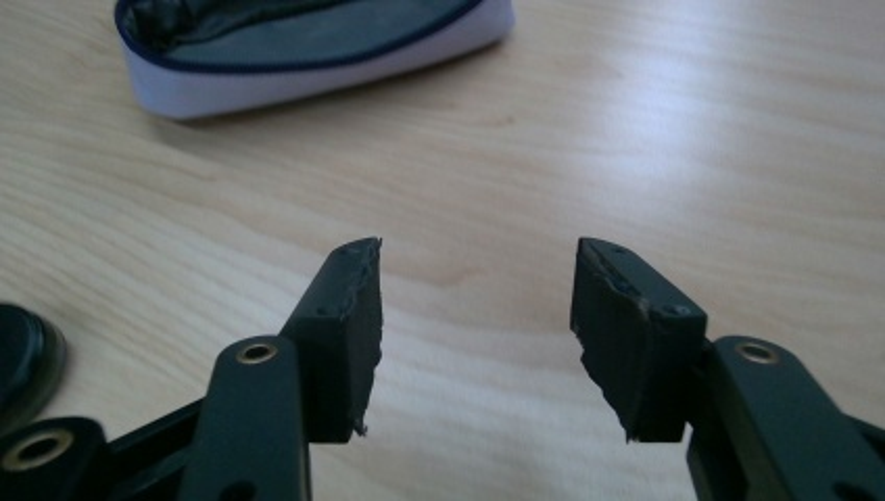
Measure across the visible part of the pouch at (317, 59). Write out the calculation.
Real size: about 16.6 cm
Edge pixels: (126, 59), (445, 59)
Apparent size = 445 - 126 = 319 px
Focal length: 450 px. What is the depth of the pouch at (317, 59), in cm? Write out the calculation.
Distance = focal length * real size / apparent size = 450 * 16.6 / 319 = 23.4 cm
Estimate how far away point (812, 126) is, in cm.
22.8
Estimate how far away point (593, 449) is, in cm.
14.3
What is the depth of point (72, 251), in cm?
19.5
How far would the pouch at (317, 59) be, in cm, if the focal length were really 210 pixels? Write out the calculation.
Distance = focal length * real size / apparent size = 210 * 16.6 / 319 = 10.9 cm
